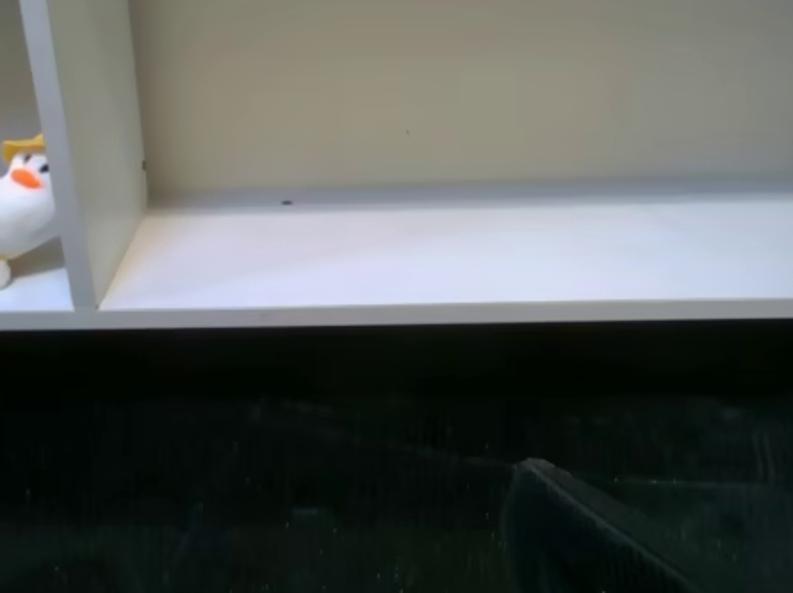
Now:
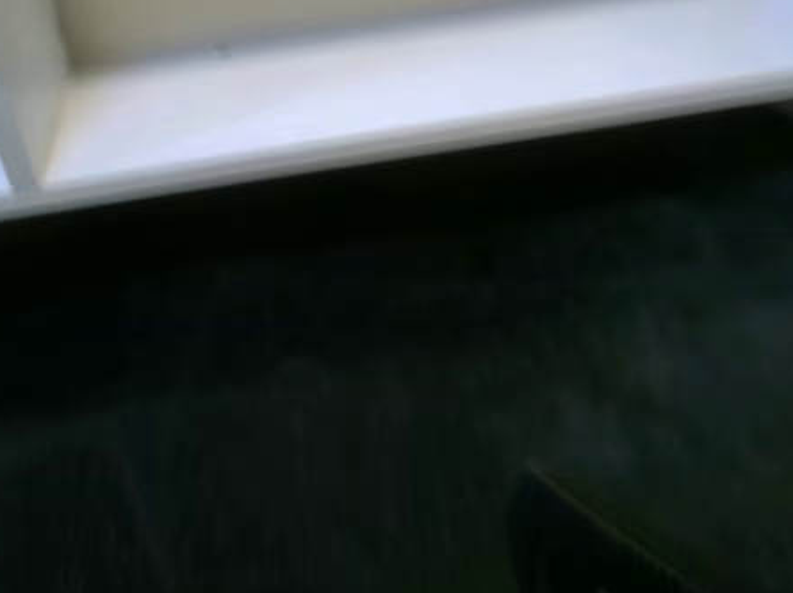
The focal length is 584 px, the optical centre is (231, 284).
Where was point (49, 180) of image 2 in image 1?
[106, 302]
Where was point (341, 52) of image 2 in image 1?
[396, 215]
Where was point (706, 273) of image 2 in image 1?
[759, 489]
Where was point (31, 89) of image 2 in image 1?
[108, 221]
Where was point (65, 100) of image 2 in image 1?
[138, 229]
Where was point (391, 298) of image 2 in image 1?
[415, 461]
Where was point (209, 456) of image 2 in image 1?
out of view
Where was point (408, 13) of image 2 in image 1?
[467, 184]
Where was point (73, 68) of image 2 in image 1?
[152, 200]
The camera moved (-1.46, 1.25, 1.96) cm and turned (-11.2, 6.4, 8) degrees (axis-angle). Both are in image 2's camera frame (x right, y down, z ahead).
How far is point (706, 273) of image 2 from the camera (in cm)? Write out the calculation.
Same point in image 1: (759, 489)
Lens distortion: small
Without the rotation = (759, 489) rotated by (11.2, -6.4, -8) degrees = (649, 295)
Shift in x = 649 - 706 = -57 px
Pixels from centre = 649 - 231 = 418 px
Depth = (focal length · move right - pixels from centre · move ahead) / shift = (584 · (-1.46) - 418 · 1.96) / (-57) = (-852.64 - 819.28) / (-57) = -1671.92 / (-57) = 29.3 cm
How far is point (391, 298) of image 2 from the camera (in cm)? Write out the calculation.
Same point in image 1: (415, 461)
Lens distortion: small
Without the rotation = (415, 461) rotated by (11.2, -6.4, -8) degrees = (354, 318)
Shift in x = 354 - 391 = -37 px
Pixels from centre = 354 - 231 = 123 px
Depth = (focal length · move right - pixels from centre · move ahead) / shift = (584 · (-1.46) - 123 · 1.96) / (-37) = (-852.64 - 241.08) / (-37) = -1093.72 / (-37) = 29.6 cm
